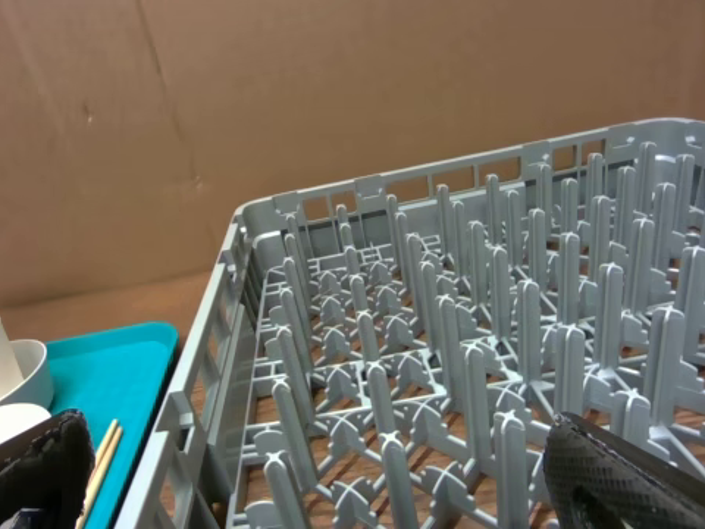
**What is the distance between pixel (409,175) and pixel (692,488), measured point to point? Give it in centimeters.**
Estimated: 49 cm.

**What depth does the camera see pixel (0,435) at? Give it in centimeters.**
Roughly 34 cm from the viewpoint.

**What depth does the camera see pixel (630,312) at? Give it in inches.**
Its depth is about 16 in.

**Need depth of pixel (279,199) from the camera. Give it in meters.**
Pixel (279,199) sits about 0.54 m away.

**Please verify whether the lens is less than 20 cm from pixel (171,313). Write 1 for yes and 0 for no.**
0

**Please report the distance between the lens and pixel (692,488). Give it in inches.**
The depth is 3 in.

